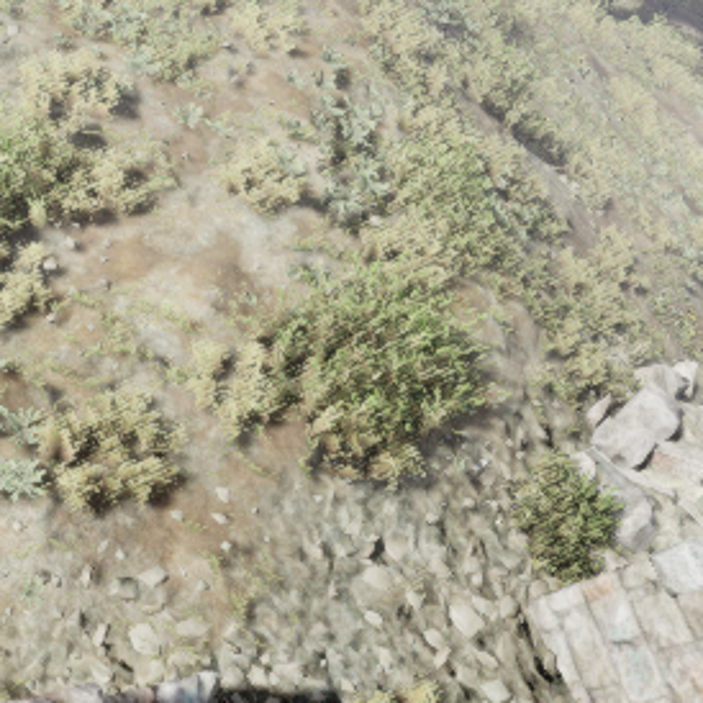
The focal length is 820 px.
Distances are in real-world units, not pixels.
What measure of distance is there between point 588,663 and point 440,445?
201 centimetres

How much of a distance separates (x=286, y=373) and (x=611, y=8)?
547 inches

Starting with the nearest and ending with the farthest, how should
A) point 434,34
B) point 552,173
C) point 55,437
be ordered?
point 55,437, point 434,34, point 552,173

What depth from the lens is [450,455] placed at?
7046 mm

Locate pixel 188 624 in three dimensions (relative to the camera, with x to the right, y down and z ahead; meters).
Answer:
(-1.09, 1.83, 5.18)

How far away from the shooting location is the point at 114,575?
17.1 ft

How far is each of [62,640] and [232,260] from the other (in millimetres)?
3602

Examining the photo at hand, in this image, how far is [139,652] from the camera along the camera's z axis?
491cm

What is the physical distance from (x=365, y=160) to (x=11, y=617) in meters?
5.70

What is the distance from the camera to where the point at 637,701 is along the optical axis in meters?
6.00

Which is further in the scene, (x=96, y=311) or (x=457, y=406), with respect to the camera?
(x=457, y=406)

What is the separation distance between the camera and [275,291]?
7.15 meters

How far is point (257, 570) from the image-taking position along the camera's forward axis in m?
5.69

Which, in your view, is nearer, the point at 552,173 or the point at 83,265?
the point at 83,265

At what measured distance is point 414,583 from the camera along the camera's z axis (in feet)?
20.2

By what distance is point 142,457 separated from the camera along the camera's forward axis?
577 centimetres

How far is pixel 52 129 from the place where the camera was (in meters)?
7.05

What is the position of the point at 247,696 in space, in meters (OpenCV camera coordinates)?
(-0.68, 2.26, 5.08)

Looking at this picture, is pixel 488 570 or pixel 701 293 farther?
pixel 701 293

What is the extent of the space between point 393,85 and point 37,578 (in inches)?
272

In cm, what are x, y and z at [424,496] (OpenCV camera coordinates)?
(55, 121, 674)

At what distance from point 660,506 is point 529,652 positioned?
2.17m

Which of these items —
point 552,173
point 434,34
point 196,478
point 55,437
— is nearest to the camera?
point 55,437
